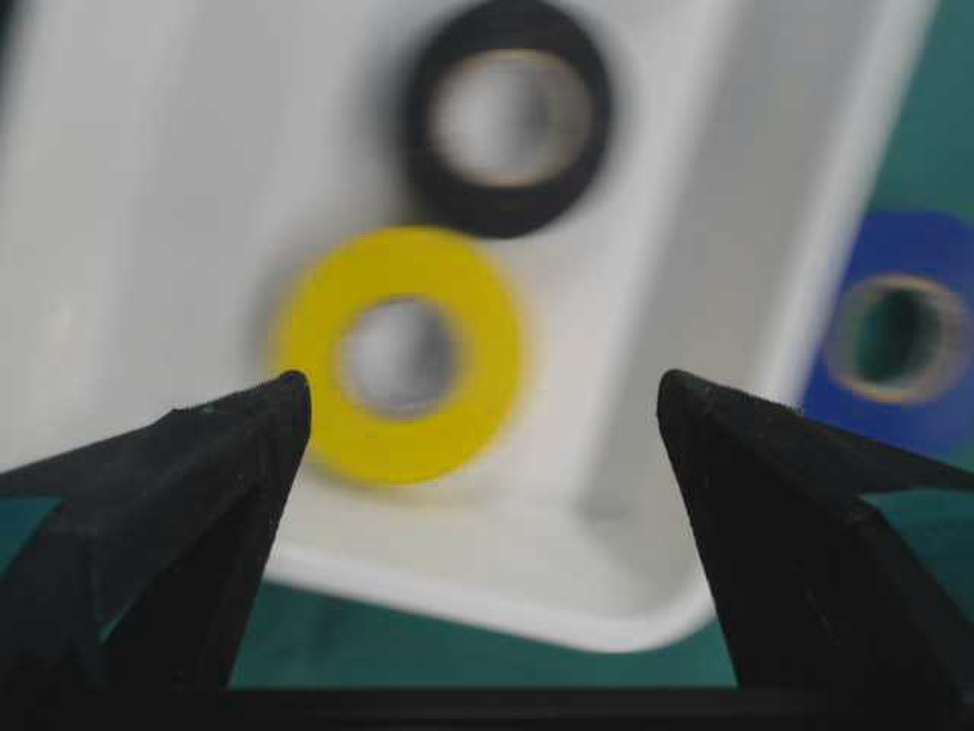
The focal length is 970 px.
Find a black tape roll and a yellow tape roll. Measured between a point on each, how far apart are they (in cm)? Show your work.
Black tape roll: at (484, 206), depth ≈ 27.1 cm
Yellow tape roll: at (431, 265), depth ≈ 27.3 cm
Difference across the image ≈ 2.2 cm
Depth difference = 27.3 - 27.1 = 0.2 cm
Distance = √(difference across the image² + depth difference²) = √(2.2² + 0.2²) = 2.2 cm
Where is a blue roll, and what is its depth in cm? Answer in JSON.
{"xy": [915, 258], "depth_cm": 27.3}
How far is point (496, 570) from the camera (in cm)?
27.4
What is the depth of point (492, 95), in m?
0.283
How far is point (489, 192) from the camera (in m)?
0.270
